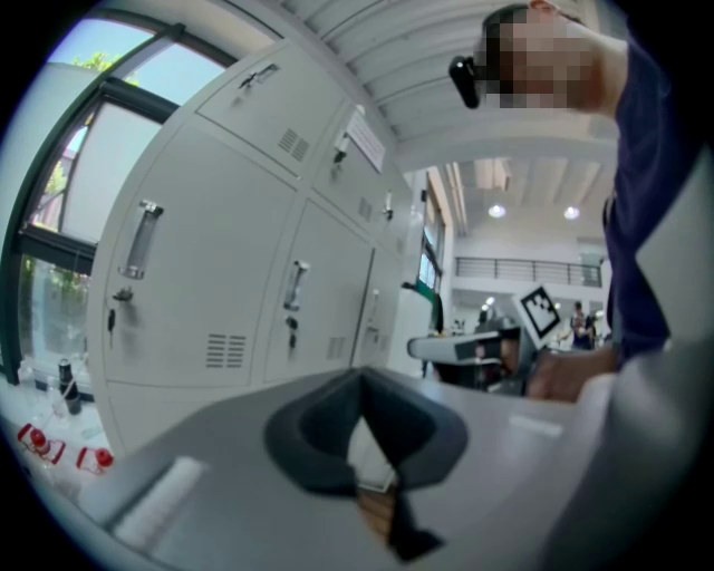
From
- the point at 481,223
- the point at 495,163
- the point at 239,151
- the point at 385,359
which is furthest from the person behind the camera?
the point at 481,223

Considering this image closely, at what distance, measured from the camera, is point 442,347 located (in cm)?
16.1

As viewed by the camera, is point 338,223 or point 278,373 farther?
point 338,223

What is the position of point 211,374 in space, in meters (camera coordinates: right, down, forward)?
(-0.249, 0.151, 0.211)

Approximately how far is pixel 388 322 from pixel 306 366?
1.368 ft

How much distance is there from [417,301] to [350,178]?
66.3 centimetres

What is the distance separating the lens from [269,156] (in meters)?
0.260

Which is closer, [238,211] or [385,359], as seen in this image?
[238,211]

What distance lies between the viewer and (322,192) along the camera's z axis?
0.379 m

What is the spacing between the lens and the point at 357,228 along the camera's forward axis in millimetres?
495

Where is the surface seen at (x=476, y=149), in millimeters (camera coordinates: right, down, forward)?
(992, -1137, 1006)

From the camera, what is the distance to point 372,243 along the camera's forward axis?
0.563m

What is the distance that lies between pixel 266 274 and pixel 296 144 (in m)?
0.300

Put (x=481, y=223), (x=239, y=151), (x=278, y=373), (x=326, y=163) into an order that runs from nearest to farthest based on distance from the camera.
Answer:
1. (x=239, y=151)
2. (x=278, y=373)
3. (x=326, y=163)
4. (x=481, y=223)

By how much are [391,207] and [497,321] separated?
0.618 metres

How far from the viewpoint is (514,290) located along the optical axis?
444.5 centimetres

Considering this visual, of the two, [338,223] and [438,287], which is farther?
[438,287]

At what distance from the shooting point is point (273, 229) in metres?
0.295

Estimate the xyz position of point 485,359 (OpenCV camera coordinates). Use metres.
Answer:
(0.133, 0.078, 0.143)

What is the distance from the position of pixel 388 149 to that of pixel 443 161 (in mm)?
530

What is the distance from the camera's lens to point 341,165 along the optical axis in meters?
0.418

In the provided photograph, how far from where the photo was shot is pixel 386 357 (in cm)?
71.3

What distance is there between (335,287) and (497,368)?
1.239ft
